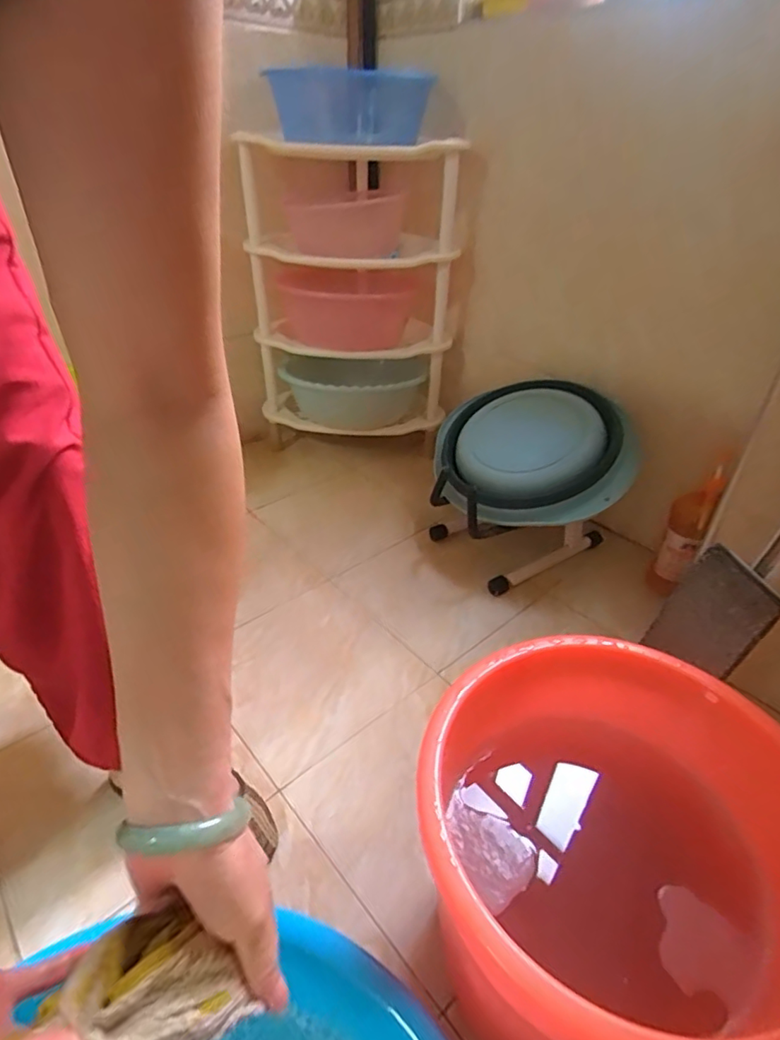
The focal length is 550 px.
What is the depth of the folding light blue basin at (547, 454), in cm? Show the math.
Opposite edges: (433, 455), (639, 455)
Physical span ≈ 39.5 cm
Span in the image = 639 - 433 = 206 px
Depth = focal length * physical span / span in the image = 550 * 39.5 / 206 = 105.5 cm
